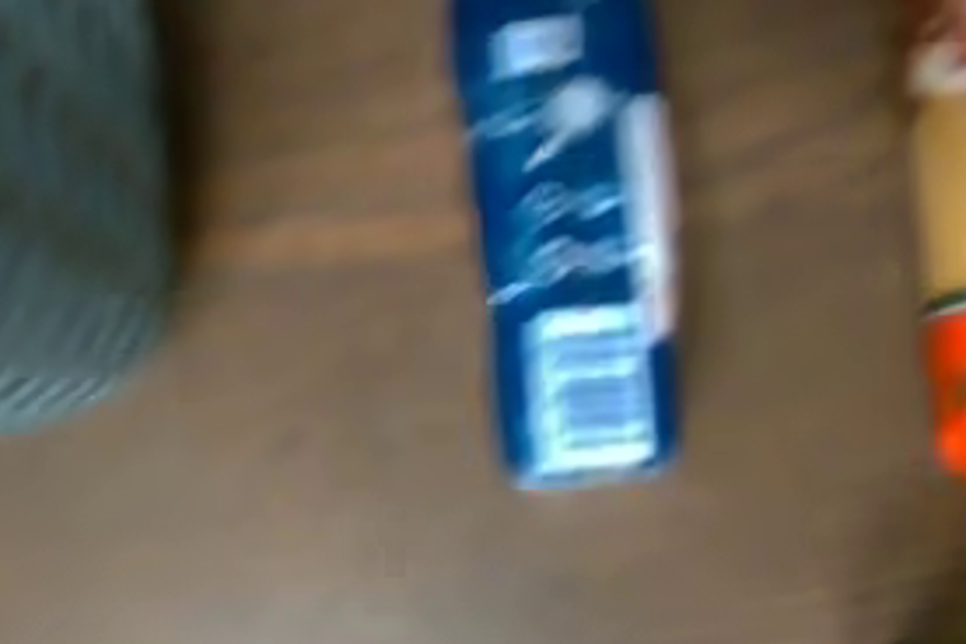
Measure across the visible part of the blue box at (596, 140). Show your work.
True span: about 5.8 cm
Edge pixels: (471, 156), (666, 132)
Span in pixels = sqrt((666 - 471)^2 + (156 - 132)^2) = 196 px
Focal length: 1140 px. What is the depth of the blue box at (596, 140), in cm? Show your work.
Depth = focal length * true span / span in pixels = 1140 * 5.8 / 196 = 33.7 cm
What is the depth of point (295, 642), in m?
0.412
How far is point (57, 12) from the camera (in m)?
0.289
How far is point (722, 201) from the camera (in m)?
0.400
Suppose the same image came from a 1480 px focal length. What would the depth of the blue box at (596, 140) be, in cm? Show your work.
Depth = focal length * true span / span in pixels = 1480 * 5.8 / 196 = 43.8 cm
